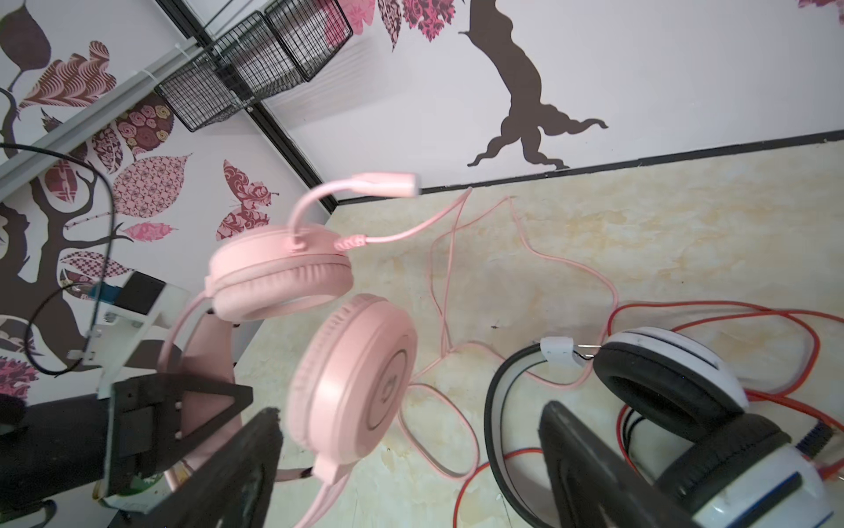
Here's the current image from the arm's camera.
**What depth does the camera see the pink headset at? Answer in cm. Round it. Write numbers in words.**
nineteen centimetres

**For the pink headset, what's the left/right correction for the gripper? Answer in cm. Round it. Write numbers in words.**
eight centimetres to the left

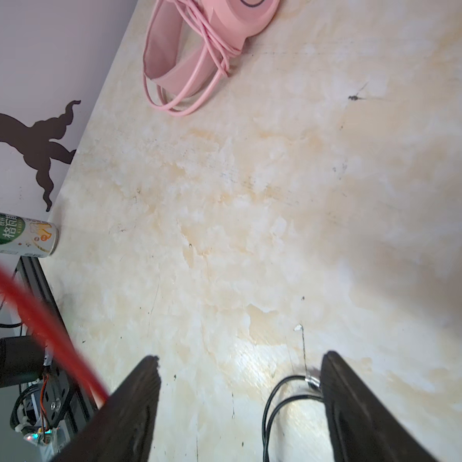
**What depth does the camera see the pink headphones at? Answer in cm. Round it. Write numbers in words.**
twenty-six centimetres

